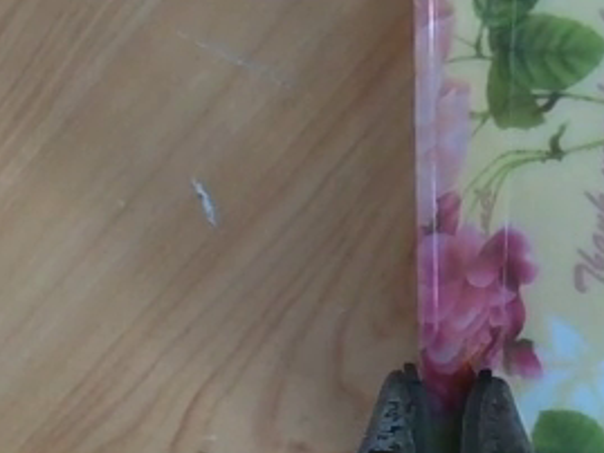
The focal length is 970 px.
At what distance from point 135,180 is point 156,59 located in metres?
0.019

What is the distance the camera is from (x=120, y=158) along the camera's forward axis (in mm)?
153

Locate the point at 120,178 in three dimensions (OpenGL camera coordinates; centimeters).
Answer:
(-2.7, 0.7, -15.4)

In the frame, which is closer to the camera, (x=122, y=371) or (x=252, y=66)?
(x=252, y=66)

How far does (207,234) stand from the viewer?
0.154 metres

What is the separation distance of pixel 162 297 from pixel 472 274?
0.051 m

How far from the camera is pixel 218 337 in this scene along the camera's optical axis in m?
0.160

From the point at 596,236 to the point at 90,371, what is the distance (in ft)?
0.285

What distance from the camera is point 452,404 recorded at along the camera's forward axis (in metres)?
0.129

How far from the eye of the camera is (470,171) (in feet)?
0.442

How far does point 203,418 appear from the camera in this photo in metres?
0.167

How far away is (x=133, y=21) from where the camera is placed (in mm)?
145

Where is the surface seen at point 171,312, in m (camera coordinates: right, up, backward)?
(-0.020, -0.014, -0.161)

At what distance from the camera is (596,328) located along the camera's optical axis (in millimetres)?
140

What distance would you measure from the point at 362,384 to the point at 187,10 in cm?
6.3

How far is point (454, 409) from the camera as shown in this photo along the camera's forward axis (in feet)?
0.418

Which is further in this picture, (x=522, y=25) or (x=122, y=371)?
(x=122, y=371)

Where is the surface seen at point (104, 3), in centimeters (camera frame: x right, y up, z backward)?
(-2.7, 3.1, -14.5)

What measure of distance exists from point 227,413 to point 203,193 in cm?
3.9
